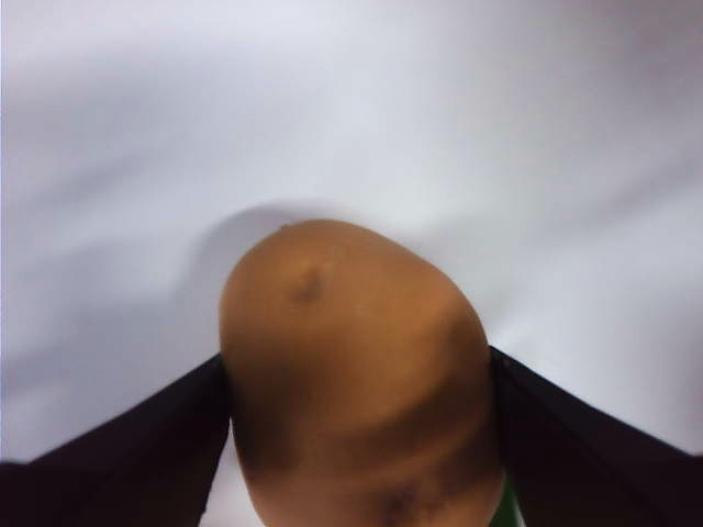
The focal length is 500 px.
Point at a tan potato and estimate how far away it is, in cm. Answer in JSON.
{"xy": [355, 346], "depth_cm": 10.5}
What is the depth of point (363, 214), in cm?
17.1
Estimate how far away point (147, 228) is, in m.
0.16
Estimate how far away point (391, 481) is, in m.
0.10
